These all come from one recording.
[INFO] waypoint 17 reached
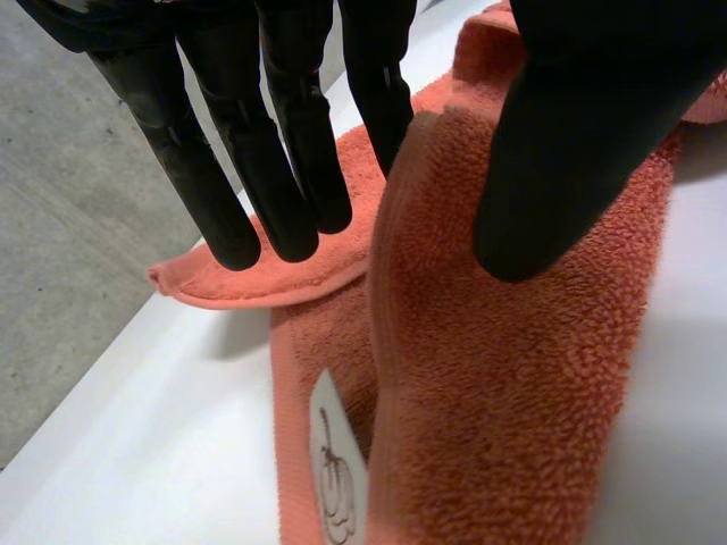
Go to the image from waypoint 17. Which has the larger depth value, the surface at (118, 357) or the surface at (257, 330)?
the surface at (118, 357)
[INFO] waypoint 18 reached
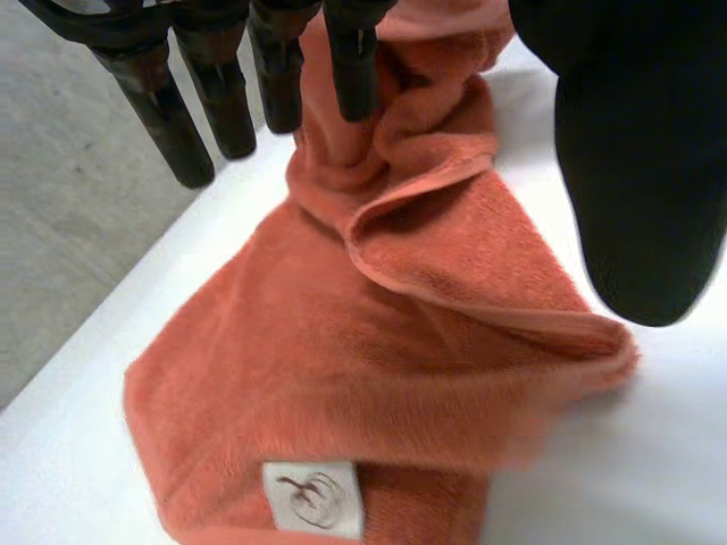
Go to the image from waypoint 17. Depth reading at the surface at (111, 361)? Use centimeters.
about 42.5 centimeters
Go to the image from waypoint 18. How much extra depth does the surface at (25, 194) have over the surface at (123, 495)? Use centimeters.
about 30.1 centimeters
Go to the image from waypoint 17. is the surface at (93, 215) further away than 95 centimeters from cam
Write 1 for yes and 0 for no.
0
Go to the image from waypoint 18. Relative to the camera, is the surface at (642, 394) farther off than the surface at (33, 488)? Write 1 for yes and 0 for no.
0
